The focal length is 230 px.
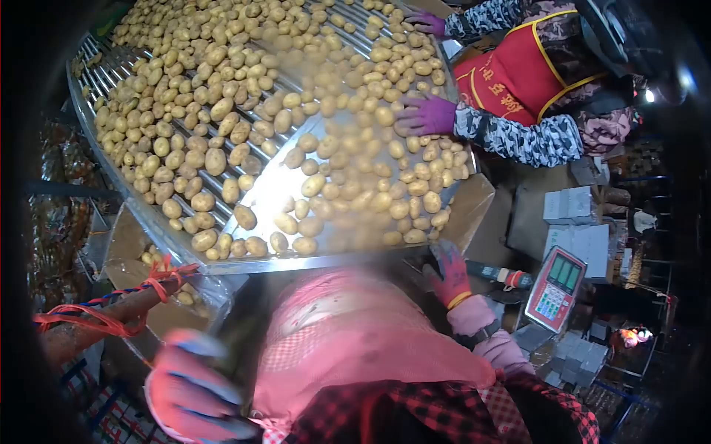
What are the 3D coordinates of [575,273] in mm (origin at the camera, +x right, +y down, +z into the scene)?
(649, 139, 479)

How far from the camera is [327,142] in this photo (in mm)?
475

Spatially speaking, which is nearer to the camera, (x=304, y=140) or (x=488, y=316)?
(x=488, y=316)

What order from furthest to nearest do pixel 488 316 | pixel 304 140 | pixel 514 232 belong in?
1. pixel 514 232
2. pixel 304 140
3. pixel 488 316

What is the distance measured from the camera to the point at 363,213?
0.508m

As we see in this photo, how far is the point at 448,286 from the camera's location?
43.6 cm

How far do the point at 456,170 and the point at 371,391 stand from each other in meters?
0.593

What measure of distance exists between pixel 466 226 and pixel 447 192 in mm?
282

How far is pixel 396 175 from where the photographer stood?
560 millimetres

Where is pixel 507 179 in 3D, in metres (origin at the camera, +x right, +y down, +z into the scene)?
(1.122, -0.393, 1.562)

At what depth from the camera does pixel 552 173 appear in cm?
164.1

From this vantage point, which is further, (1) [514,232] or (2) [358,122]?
(1) [514,232]

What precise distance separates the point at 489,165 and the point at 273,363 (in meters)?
1.792

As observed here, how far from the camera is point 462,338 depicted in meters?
0.374

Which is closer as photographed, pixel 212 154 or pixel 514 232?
pixel 212 154

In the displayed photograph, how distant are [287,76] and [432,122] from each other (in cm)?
38.2

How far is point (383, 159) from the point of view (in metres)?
0.529

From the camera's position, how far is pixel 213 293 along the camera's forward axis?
1.367ft

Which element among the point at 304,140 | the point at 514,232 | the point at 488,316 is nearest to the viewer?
the point at 488,316

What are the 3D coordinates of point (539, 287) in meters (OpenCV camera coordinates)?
(0.514, 0.177, 0.527)

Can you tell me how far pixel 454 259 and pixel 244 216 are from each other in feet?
1.519

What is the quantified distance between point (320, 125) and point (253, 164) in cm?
18.2

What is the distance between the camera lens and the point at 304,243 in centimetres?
47.0
